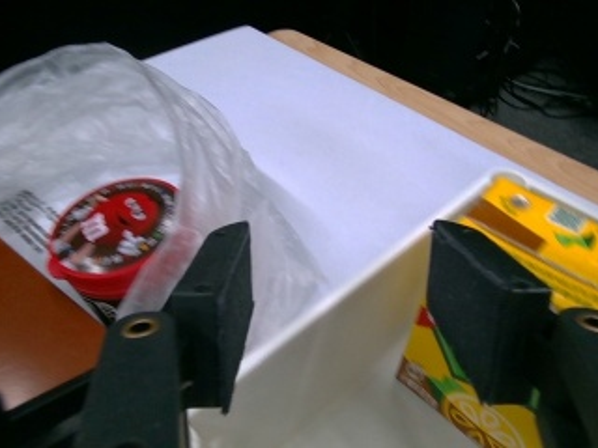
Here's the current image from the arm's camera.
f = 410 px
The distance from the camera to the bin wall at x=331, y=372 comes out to 0.18 m.
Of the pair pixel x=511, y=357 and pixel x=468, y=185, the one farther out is pixel x=468, y=185.
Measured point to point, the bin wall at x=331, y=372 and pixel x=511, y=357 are 0.12 m apart.
